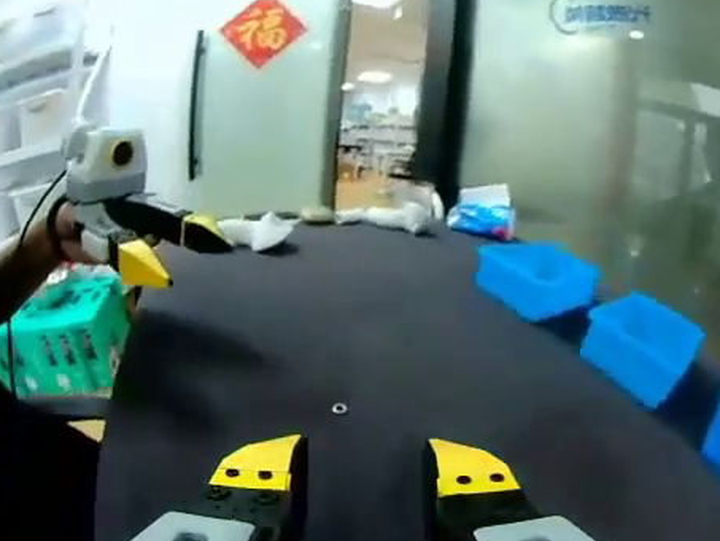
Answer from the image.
The camera sees pixel (218, 296) at a depth of 13.8 inches.
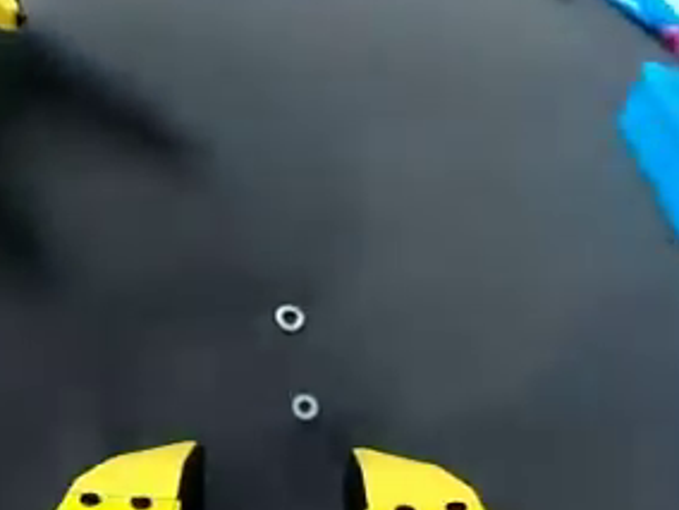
The camera sees pixel (41, 231) at a depth of 6.6 inches.
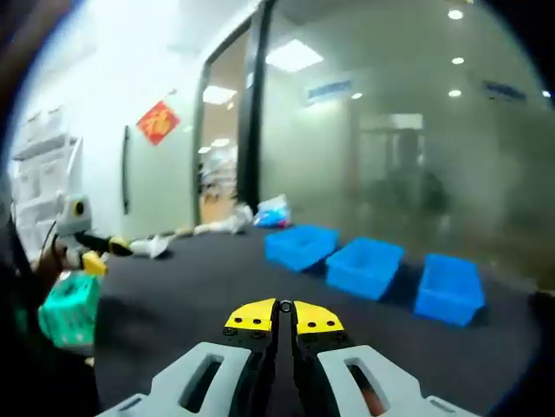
The camera sees pixel (407, 146) at a depth of 16.2 inches.
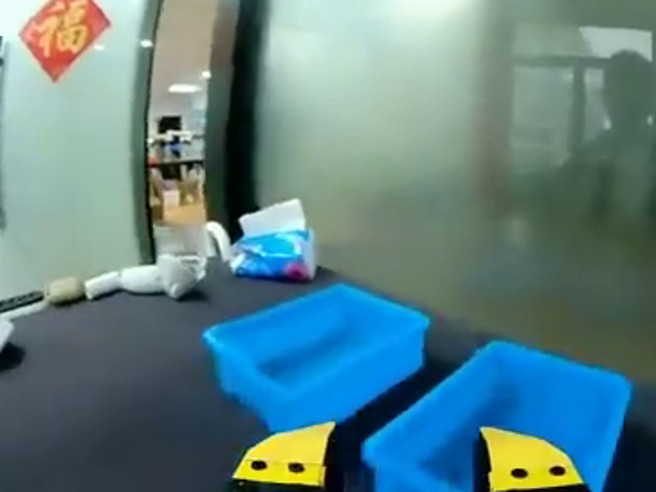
The camera sees pixel (240, 0) at a depth of 25.9 inches.
